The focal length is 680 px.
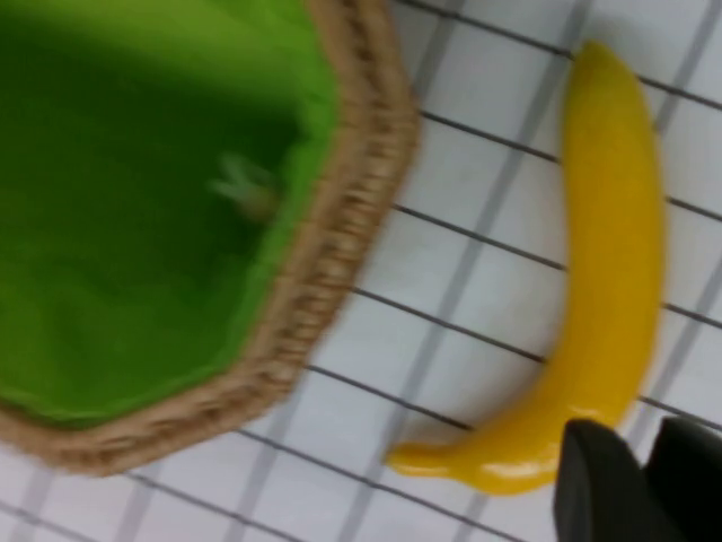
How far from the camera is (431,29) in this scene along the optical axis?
252 millimetres

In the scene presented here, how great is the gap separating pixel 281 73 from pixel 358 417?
139 mm

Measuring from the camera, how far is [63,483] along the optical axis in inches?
11.61

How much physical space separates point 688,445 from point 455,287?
0.544ft

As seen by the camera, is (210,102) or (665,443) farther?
(210,102)

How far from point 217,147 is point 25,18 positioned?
8.6 cm

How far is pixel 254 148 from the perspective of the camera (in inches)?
10.39

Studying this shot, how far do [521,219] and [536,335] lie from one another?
0.046 metres

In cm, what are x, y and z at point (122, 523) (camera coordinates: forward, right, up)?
(29.6, -9.9, -10.6)

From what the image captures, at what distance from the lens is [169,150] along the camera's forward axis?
266mm

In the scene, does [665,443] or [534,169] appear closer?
[665,443]

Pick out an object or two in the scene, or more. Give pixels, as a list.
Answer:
- banana (588, 281)

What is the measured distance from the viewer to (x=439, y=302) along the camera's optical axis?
0.269 m

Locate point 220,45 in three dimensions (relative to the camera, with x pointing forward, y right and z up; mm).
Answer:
(253, -48, 86)

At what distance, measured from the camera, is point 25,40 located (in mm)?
262

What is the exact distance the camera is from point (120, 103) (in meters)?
0.265

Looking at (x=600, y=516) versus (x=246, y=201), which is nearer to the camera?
(x=600, y=516)

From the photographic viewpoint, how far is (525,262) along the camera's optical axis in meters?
0.263
